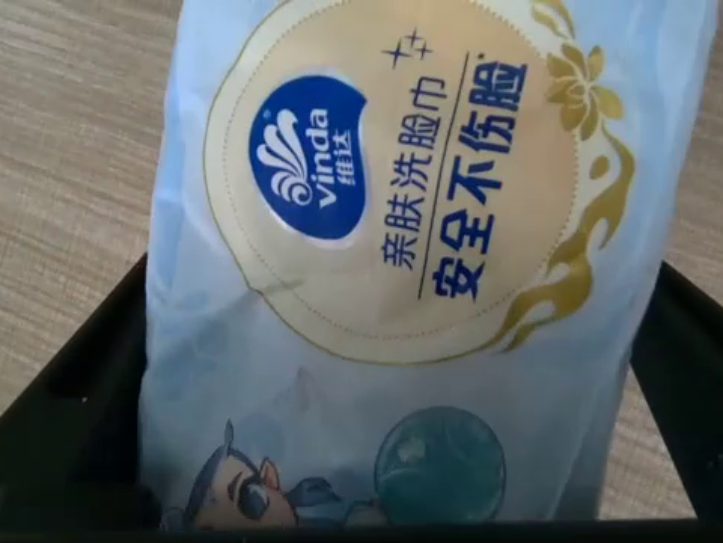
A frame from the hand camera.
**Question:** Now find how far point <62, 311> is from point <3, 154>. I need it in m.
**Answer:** The segment joining point <3, 154> and point <62, 311> has a length of 0.070 metres.

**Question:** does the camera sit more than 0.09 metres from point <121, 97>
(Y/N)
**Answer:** Y.

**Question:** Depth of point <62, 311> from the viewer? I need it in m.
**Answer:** In this image, the depth of point <62, 311> is roughly 0.193 metres.

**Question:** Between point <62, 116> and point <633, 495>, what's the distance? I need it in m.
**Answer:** The straight-line distance between point <62, 116> and point <633, 495> is 0.252 metres.

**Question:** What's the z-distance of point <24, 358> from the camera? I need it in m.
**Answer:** The picture puts point <24, 358> at a depth of 0.196 metres.

